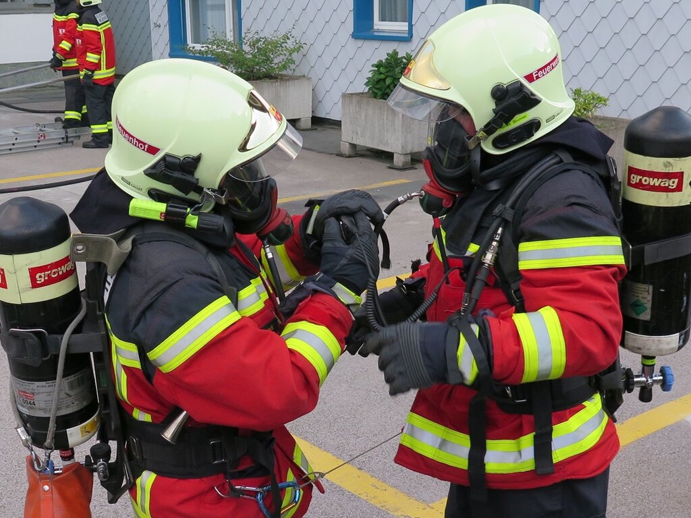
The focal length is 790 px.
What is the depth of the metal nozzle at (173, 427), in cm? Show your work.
Edge pixels: (184, 410), (168, 441)
Physical span ≈ 8.3 cm
Span in the image = √((184 - 168)² + (441 - 410)²) = 35 px
Depth = focal length × physical span / span in the image = 790 × 8.3 / 35 = 187.3 cm
